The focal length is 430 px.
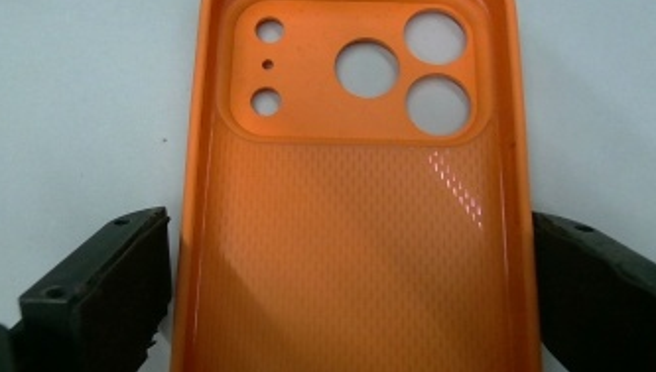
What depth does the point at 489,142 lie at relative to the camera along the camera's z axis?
0.312ft

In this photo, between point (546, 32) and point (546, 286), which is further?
point (546, 32)

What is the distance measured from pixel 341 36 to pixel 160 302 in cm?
7.1

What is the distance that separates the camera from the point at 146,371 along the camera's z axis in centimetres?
8.5

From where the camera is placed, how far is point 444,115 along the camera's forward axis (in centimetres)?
10.0

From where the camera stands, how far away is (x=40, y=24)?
0.377ft

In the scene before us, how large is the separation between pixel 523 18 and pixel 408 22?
40mm

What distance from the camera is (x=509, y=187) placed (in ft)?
0.297

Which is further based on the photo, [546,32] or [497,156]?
[546,32]

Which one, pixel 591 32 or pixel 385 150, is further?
pixel 591 32

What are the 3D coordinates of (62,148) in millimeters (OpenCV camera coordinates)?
(-69, -10, 106)

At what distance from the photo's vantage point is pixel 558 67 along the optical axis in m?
0.119

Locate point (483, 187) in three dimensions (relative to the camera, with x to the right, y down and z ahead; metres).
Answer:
(0.033, 0.000, 0.093)

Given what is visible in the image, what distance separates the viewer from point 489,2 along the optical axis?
0.330 feet

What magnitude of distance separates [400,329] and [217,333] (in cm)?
3.7

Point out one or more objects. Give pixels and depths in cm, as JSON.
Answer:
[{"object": "orange phone case", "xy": [357, 258], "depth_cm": 8.8}]

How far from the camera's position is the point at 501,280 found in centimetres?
8.8

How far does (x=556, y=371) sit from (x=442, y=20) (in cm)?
8.1
